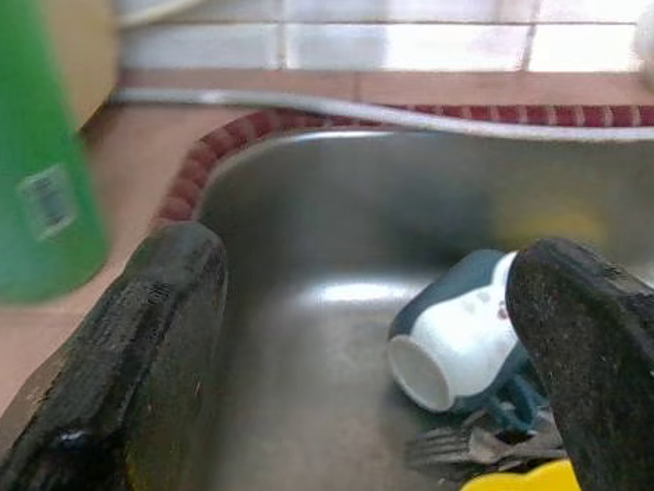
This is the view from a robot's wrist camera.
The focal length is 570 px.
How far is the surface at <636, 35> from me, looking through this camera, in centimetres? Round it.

40 cm.

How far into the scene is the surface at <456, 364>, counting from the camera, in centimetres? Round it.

34 cm.

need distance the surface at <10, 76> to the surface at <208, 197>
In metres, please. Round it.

0.14 m.

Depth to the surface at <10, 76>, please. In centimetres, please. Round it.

18 cm.

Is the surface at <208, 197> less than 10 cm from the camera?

No.

